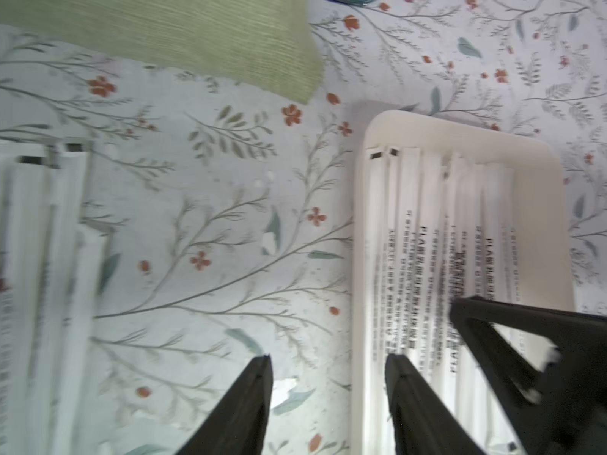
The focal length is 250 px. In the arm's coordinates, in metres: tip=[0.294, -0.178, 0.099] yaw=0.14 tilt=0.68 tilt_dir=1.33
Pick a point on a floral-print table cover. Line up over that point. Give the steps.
Floral-print table cover: at (222, 176)
Where the gripper would land: (299, 320)
Offset right in the picture ≈ -0.056 m
Offset up in the picture ≈ 0.096 m
Picture right, in the arm's axes = (cos(yaw), sin(yaw)) = (cos(0.14), sin(0.14)) = (0.990, 0.140)
Picture up, in the arm's axes = (-sin(yaw), cos(yaw)) = (-0.140, 0.990)
Move = offset right × picture right + offset up × picture up = -0.056 × (0.990, 0.140) + 0.096 × (-0.140, 0.990) = (-0.069, 0.087) m
New position = tip + move = (0.294, -0.178) + (-0.069, 0.087) = (0.225, -0.091) m
Distance to move = √((-0.069)² + 0.087²) = 0.111 m
Lined up before moving (within 0.02 m)? 0.111 ≥ 0.02, so no
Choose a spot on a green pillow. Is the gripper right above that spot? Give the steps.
Green pillow: at (243, 40)
Where the gripper would land: (299, 320)
Offset right in the picture ≈ -0.040 m
Offset up in the picture ≈ 0.140 m
Picture right, in the arm's axes = (cos(yaw), sin(yaw)) = (cos(0.14), sin(0.14)) = (0.990, 0.140)
Picture up, in the arm's axes = (-sin(yaw), cos(yaw)) = (-0.140, 0.990)
Move = offset right × picture right + offset up × picture up = -0.040 × (0.990, 0.140) + 0.140 × (-0.140, 0.990) = (-0.059, 0.133) m
New position = tip + move = (0.294, -0.178) + (-0.059, 0.133) = (0.235, -0.045) m
Distance to move = √((-0.059)² + 0.133²) = 0.145 m
Lined up (within 0.02 m)? 0.145 ≥ 0.02, so no
